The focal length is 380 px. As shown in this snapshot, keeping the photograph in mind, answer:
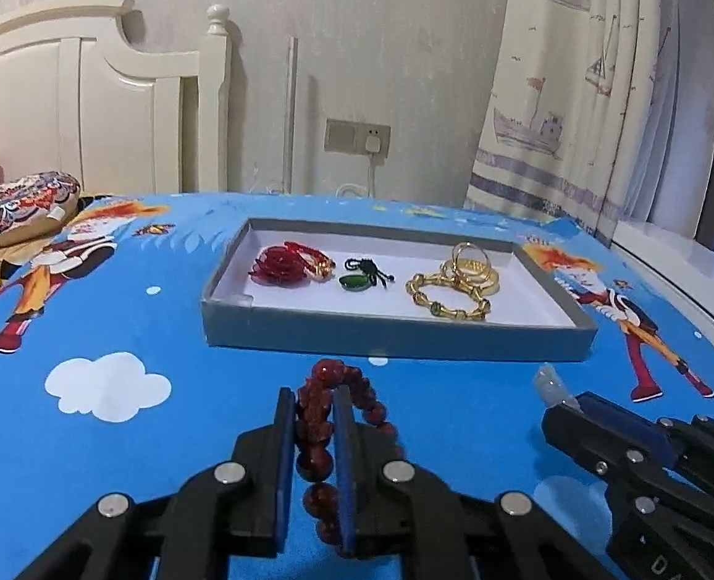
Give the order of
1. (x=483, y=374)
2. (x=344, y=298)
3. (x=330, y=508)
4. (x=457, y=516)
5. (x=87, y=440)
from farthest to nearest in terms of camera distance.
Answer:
(x=344, y=298)
(x=483, y=374)
(x=87, y=440)
(x=330, y=508)
(x=457, y=516)

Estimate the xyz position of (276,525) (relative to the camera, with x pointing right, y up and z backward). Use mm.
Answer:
(-15, -46, -63)

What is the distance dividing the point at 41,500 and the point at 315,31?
3.475ft

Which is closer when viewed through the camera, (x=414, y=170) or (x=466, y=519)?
(x=466, y=519)

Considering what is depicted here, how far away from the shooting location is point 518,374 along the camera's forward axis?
248 millimetres

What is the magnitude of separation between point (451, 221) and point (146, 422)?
48.1cm

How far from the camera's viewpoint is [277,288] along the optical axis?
1.001 feet

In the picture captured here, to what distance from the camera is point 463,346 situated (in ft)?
0.809

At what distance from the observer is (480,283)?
1.166 ft

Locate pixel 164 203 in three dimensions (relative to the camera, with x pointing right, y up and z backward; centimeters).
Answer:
(-25.7, 12.0, -45.9)

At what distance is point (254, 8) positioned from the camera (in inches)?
30.39

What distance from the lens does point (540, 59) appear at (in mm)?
643

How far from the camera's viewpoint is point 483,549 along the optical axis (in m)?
0.063

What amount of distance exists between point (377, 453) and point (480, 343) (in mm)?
177

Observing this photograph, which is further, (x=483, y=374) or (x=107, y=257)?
(x=107, y=257)

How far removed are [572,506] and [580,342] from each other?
14.0 cm

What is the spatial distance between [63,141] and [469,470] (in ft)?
3.993

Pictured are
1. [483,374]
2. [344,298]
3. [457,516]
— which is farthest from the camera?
[344,298]

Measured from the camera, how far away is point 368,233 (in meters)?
0.384

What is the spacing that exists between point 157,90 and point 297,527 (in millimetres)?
1025

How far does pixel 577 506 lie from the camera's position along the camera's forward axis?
0.502ft

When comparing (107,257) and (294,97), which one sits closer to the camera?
(107,257)

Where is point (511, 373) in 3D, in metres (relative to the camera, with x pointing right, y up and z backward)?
(0.109, -0.057, -0.248)
